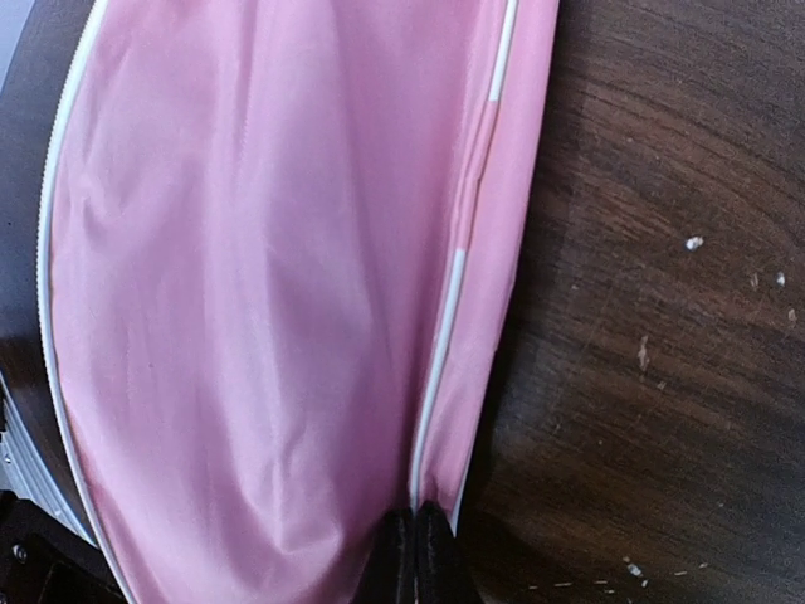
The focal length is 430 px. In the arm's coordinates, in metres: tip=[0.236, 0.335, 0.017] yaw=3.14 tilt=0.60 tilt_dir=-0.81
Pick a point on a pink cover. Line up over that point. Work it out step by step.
Pink cover: pixel (283, 170)
Spot straight below the gripper: (426, 517)
Gap right in the image: about -0.024 m
Gap up in the image: about 0.085 m
Image right, in the arm's axes = (cos(yaw), sin(yaw)) = (cos(3.14), sin(3.14)) = (-1.000, 0.002)
Image up, in the arm's axes = (-sin(yaw), cos(yaw)) = (-0.002, -1.000)
Move = gap right * image right + gap up * image up = -0.024 * (-1.000, 0.002) + 0.085 * (-0.002, -1.000) = (0.024, -0.085) m
New position = tip + move = (0.236, 0.335) + (0.024, -0.085) = (0.260, 0.250) m
Length of the move = sqrt(0.024^2 + (-0.085)^2) = 0.088 m
Lined up before moving (within 0.02 m)? 0.088 >= 0.02, so no
